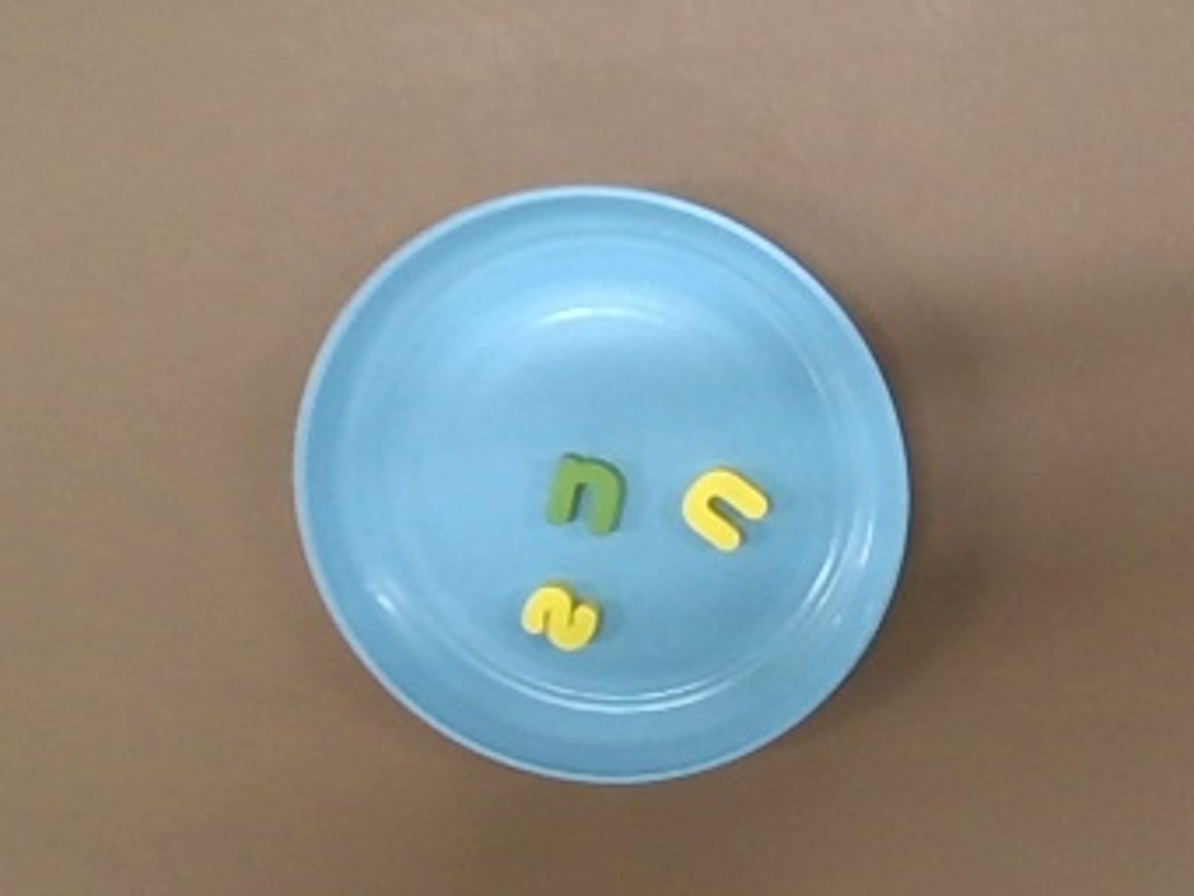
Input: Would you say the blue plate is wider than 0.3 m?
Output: no
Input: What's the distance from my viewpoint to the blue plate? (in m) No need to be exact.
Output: Its depth is about 0.44 m.
